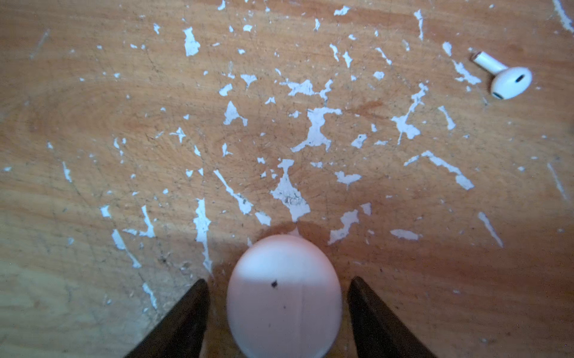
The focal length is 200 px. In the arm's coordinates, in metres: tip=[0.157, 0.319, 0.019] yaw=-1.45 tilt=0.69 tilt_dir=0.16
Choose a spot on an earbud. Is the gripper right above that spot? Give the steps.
Earbud: at (511, 82)
Spot straight below the gripper: (278, 287)
Gap right in the picture ≈ 0.136 m
Gap up in the picture ≈ 0.101 m
Picture right, in the arm's axes = (cos(yaw), sin(yaw)) = (cos(-1.45), sin(-1.45)) = (0.121, -0.993)
Picture up, in the arm's axes = (-sin(yaw), cos(yaw)) = (0.993, 0.121)
Move = gap right × picture right + gap up × picture up = 0.136 × (0.121, -0.993) + 0.101 × (0.993, 0.121) = (0.117, -0.123) m
Goal = tip + move = (0.157, 0.319) + (0.117, -0.123) = (0.274, 0.196) m
Length of the move = √(0.117² + (-0.123)²) = 0.170 m
Lined up (within 0.02 m)? 0.170 ≥ 0.02, so no
